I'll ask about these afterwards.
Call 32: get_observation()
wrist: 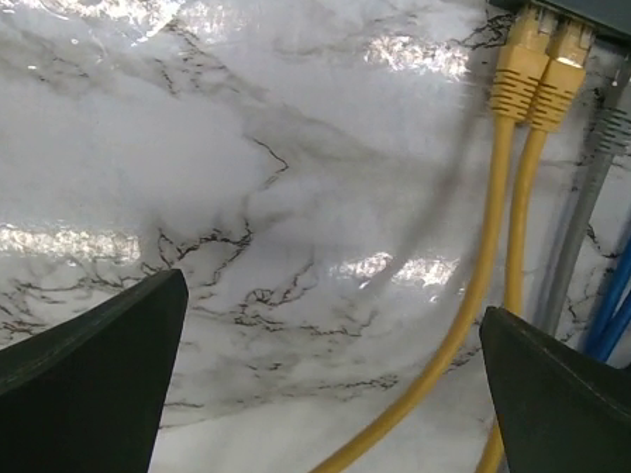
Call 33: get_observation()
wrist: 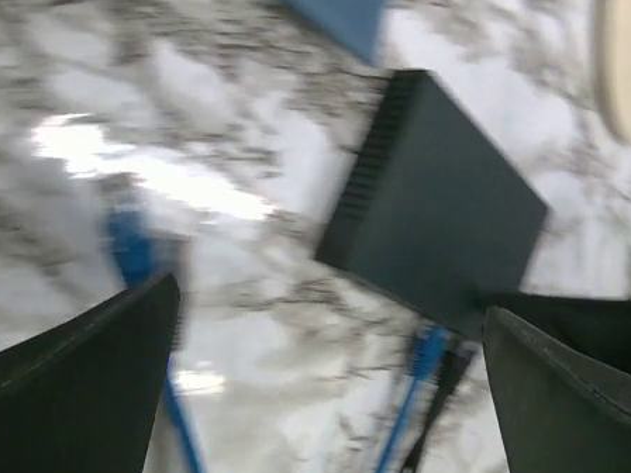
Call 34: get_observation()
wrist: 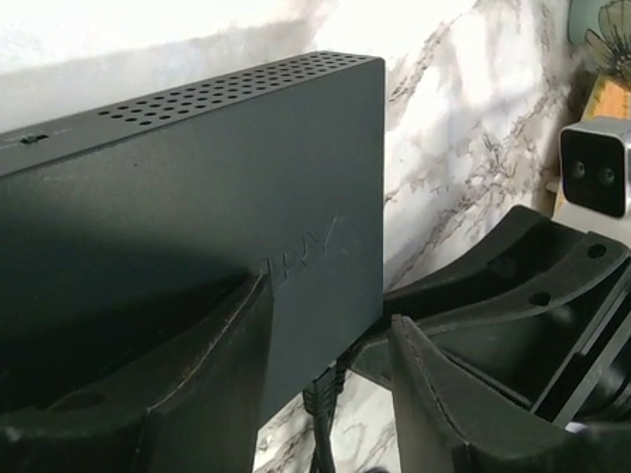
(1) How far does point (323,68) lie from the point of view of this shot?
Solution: 159 mm.
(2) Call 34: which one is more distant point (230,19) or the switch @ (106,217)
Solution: Point (230,19).
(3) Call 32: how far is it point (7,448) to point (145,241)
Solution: 113 mm.
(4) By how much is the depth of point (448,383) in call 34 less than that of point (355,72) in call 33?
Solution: 164 mm.
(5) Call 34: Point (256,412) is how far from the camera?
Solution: 128 mm.
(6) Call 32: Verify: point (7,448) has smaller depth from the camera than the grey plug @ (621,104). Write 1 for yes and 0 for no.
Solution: 1
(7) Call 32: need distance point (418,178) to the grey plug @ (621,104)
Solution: 71 mm.
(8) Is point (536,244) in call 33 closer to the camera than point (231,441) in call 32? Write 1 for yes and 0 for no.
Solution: 0
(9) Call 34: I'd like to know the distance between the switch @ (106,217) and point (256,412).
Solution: 55 mm.
